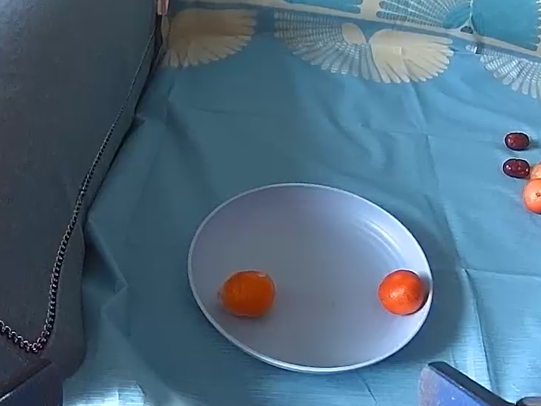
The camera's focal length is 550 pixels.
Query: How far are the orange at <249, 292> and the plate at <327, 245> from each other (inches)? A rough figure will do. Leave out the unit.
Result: 4
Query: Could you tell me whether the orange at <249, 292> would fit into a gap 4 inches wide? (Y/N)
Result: Y.
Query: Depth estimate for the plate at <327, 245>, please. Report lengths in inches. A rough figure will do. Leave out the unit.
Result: 19
